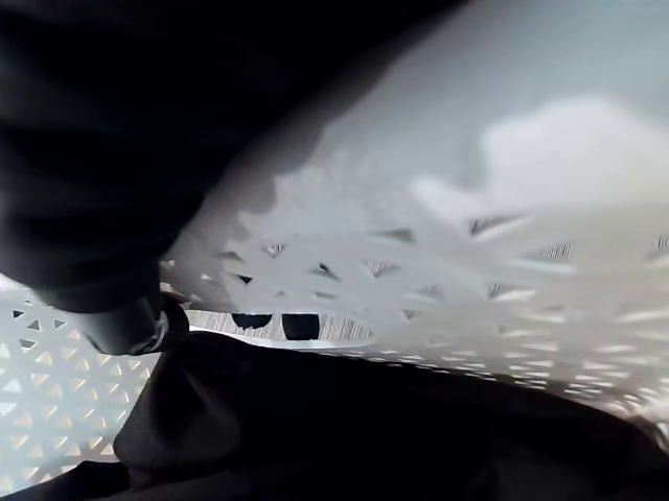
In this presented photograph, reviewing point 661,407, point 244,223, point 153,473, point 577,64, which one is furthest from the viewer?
point 153,473

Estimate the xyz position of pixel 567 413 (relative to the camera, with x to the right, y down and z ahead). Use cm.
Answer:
(10.8, 6.7, 14.1)

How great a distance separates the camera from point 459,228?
0.050 m

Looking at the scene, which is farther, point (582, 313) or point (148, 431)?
point (148, 431)

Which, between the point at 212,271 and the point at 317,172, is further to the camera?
the point at 212,271

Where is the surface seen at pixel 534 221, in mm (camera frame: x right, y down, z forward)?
(30, -6, 45)

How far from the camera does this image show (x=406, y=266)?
0.200 ft

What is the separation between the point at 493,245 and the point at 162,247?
0.062 meters

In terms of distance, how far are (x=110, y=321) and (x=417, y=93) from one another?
7.6 centimetres

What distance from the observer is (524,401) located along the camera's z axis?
0.145 m

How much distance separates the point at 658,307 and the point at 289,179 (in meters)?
0.070

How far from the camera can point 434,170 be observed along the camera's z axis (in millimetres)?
44

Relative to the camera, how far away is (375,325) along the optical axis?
8.9 cm

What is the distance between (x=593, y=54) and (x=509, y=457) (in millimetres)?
158

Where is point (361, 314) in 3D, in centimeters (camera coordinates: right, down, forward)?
(0.9, 1.4, 8.5)

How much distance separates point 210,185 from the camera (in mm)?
55

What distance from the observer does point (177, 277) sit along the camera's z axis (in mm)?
84

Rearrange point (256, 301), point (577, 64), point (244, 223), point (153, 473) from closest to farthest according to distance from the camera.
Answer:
point (577, 64) < point (244, 223) < point (256, 301) < point (153, 473)

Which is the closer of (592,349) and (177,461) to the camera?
(592,349)

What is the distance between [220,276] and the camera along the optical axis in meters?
0.079

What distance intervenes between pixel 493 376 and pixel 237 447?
111mm

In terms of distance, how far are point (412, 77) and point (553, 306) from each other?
2.06 inches

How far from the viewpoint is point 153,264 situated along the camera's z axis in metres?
0.067
